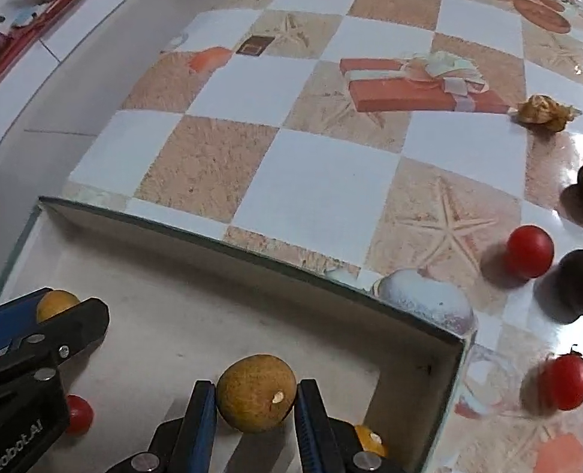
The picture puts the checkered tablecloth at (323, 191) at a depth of 6.9 inches.
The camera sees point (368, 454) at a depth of 2.9 inches.
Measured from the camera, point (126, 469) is 2.4 inches away.
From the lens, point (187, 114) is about 8.6 inches away.
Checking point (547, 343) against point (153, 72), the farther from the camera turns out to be point (153, 72).
